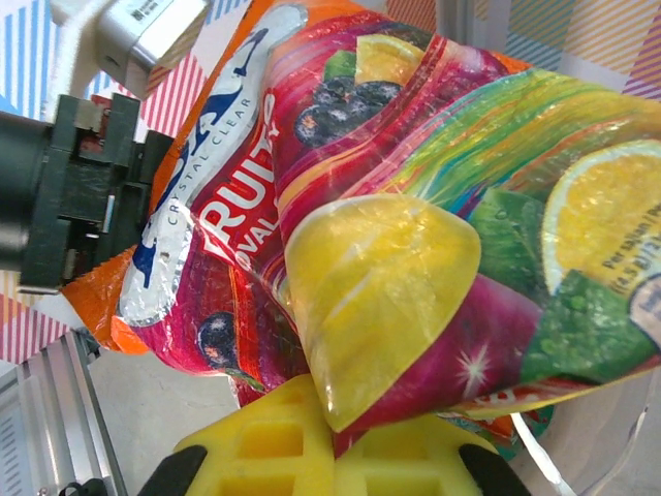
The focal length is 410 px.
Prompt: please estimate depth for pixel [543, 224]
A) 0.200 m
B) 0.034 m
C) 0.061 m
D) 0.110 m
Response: C

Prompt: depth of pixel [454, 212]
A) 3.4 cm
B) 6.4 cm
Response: B

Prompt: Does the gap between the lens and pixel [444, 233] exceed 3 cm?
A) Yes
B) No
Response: A

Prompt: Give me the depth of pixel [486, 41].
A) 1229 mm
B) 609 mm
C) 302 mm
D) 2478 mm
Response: B

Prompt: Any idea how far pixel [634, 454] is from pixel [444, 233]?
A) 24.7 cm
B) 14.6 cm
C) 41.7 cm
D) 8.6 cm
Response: C

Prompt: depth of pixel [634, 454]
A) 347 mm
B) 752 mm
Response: A

